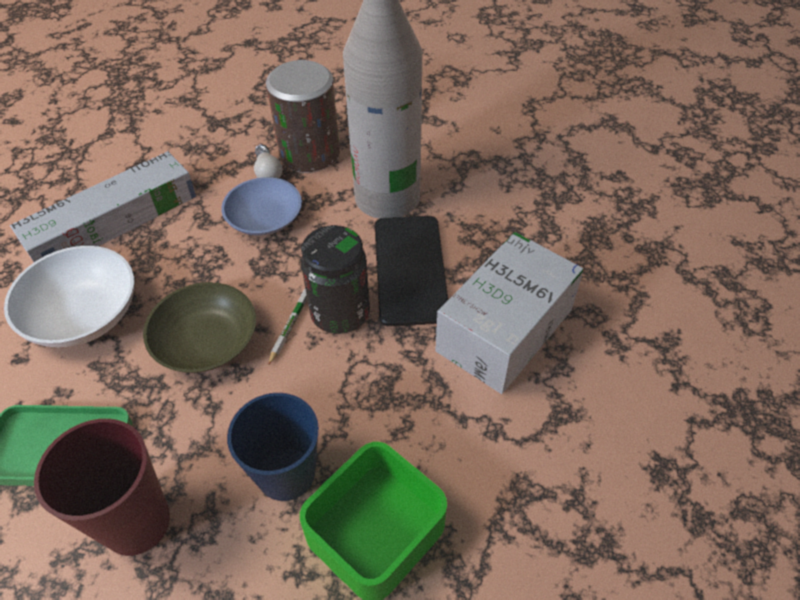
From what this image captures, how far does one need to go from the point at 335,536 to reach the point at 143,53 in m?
0.763

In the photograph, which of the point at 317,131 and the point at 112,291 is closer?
the point at 112,291

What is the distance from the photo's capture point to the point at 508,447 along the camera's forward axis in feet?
2.029

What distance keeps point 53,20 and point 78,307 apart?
23.00 inches

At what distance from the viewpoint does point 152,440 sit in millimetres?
626

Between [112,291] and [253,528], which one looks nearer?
[253,528]

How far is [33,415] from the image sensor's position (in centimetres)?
63.9

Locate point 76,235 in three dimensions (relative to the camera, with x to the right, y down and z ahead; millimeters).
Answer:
(-342, -68, 744)

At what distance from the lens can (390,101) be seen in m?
0.671

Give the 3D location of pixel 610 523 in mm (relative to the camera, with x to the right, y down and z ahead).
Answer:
(172, 183, 576)

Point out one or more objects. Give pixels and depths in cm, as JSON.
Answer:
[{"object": "bowl", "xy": [199, 327], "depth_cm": 69.8}, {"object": "tray", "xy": [374, 520], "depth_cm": 57.6}]

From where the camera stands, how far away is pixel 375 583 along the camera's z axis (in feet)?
1.661

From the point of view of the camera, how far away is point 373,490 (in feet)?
1.942

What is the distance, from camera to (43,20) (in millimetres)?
1061

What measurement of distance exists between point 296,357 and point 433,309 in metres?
0.143

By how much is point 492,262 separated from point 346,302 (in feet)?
0.468

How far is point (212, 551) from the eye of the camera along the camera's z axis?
22.23 inches

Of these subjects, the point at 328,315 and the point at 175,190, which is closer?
the point at 328,315
